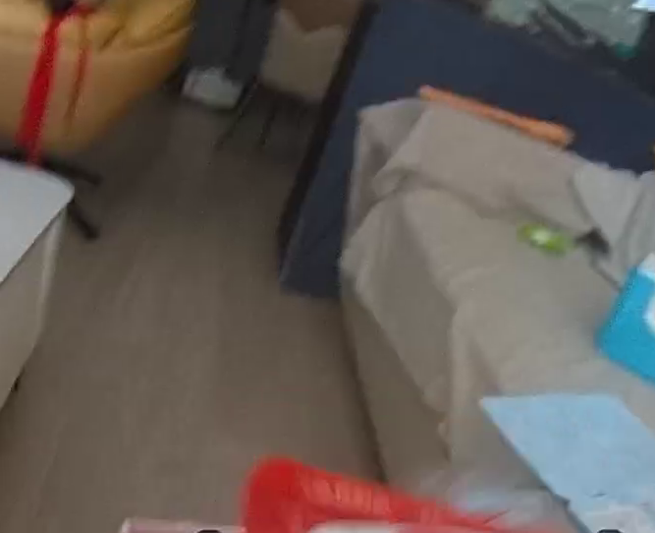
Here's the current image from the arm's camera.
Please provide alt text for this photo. An indoor scene shows a fabric-draped piece of furniture beside a bare floor, with a yellow chair in the background.
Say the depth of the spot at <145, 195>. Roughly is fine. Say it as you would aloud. two hundred forty-three centimetres
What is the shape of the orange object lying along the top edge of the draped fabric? It is long and narrow, like a strip.
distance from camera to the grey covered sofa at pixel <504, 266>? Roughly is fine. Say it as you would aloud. one hundred thirty-four centimetres
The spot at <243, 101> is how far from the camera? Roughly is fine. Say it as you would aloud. three hundred eighty-three centimetres
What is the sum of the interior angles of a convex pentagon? 540 degrees
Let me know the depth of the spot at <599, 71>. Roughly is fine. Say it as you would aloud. one hundred ninety centimetres
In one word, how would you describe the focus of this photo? Blurry
